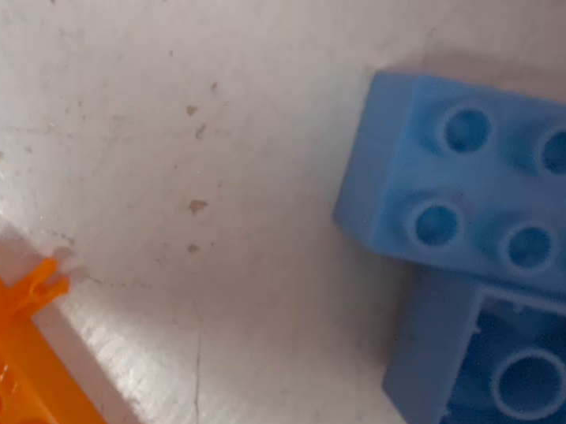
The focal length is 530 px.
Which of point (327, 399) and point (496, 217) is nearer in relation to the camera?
point (496, 217)

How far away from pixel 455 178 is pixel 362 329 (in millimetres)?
43

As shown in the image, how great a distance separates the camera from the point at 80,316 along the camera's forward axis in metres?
0.12

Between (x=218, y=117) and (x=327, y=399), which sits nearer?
(x=218, y=117)

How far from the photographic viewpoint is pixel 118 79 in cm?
11.4

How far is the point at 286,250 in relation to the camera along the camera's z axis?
133 mm

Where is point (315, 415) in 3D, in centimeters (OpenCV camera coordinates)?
(0.6, 4.7, 14.5)

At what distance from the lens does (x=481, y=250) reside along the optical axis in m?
0.12

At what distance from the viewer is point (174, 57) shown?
116mm

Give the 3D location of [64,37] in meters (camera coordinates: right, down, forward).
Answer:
(-0.047, -0.036, 0.108)

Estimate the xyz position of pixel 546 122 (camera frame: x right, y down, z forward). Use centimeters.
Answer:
(4.5, -1.6, 11.9)

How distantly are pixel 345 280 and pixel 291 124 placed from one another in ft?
0.12

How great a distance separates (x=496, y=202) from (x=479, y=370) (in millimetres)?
33

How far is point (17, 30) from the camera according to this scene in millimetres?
105

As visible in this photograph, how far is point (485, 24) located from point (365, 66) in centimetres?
2.5

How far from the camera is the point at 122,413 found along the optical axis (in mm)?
133

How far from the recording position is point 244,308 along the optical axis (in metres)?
0.13

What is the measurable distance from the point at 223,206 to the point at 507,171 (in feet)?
0.18

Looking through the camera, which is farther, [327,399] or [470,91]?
[327,399]

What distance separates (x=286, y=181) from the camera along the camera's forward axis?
0.13 metres

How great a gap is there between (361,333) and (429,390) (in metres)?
0.02
